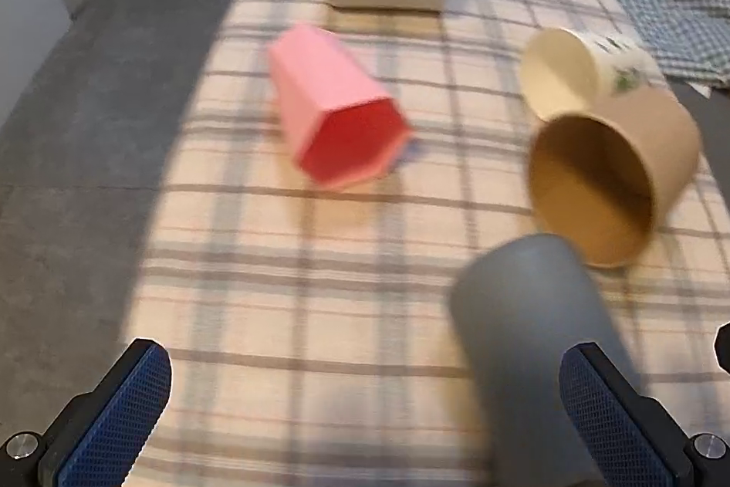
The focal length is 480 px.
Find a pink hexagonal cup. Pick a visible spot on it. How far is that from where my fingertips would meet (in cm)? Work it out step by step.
Where the fingertips would meet: at (363, 334), depth ≈ 13.1 cm
Pink hexagonal cup: at (334, 115), depth ≈ 23.3 cm
Forward = object depth − fingertip depth = 23.3 − 13.1 = 10.2 cm
Right of the fingertips ≈ -1.4 cm
Down from the fingertips ≈ -8.2 cm
Total distance = √(forward² + right² + down²) = √(10.2² + (-1.4)² + (-8.2)²) = 13.2 cm
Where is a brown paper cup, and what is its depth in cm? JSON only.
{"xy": [610, 179], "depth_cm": 28.7}
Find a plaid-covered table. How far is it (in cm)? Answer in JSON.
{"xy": [305, 299], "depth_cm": 23.9}
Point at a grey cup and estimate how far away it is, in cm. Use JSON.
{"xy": [536, 361], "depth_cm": 16.4}
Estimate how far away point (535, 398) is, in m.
0.159
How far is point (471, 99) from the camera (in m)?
0.326
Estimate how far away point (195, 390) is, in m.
0.208
